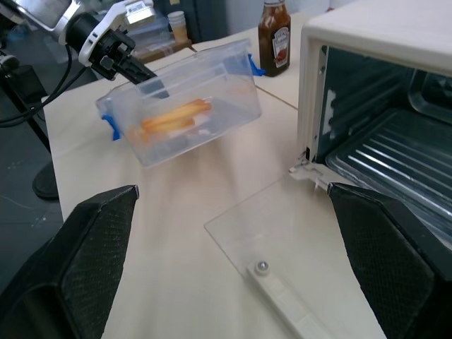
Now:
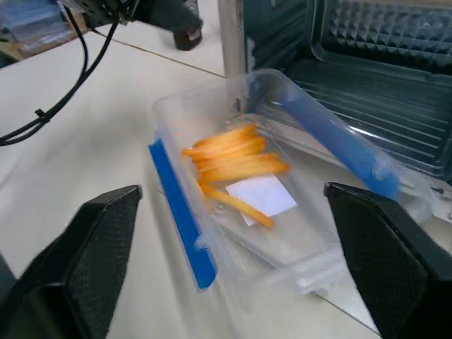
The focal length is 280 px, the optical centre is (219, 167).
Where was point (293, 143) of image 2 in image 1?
hidden
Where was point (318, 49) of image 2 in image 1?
[417, 98]
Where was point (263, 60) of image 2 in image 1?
[343, 111]
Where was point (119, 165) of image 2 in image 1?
[182, 189]
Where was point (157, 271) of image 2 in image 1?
[188, 310]
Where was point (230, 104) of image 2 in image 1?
[299, 152]
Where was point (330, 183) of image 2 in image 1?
on the gripper
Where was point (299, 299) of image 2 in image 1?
out of view
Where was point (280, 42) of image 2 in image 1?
[368, 92]
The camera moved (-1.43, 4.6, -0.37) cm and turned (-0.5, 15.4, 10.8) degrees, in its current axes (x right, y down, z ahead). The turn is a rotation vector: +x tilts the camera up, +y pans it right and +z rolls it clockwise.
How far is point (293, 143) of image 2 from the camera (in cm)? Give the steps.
In image 1: hidden, so can't triangulate
Depth by eye ≈ 32.0 cm
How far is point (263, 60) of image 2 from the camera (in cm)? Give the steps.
In image 1: (343, 111)
Lens distortion: small
Without the rotation = (343, 111) rotated by (0.5, -15.4, -10.8) degrees = (250, 99)
Shift in y = 99 − 60 = 39 px
Pixels from centre = 99 − 167 = -68 px
Depth = (focal length × move down − pixels from centre × move ahead) / shift = (280 × 4.6 − (-68) × (-0.37)) / 39 = (1288 − 25.16) / 39 = 1262.84 / 39 = 32.4 cm
